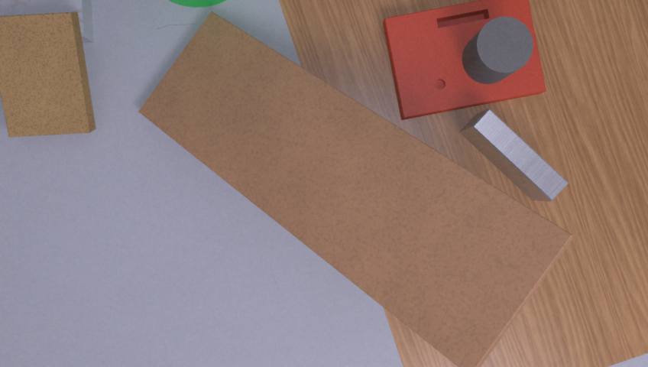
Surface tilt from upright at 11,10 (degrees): 90 deg
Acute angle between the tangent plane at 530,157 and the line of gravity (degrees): 90 deg
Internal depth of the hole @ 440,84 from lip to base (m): 0.004 m
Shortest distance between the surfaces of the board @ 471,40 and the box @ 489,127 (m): 0.006 m
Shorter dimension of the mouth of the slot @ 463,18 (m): 0.006 m
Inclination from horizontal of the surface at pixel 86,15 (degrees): 90 deg
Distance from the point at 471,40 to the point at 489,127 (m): 0.053 m
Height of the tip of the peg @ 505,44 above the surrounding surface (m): 0.039 m
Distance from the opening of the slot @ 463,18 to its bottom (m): 0.011 m
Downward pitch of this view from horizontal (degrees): 89 deg
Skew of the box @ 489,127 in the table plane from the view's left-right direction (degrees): 43 deg
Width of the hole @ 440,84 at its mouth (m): 0.006 m
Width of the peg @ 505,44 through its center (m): 0.031 m
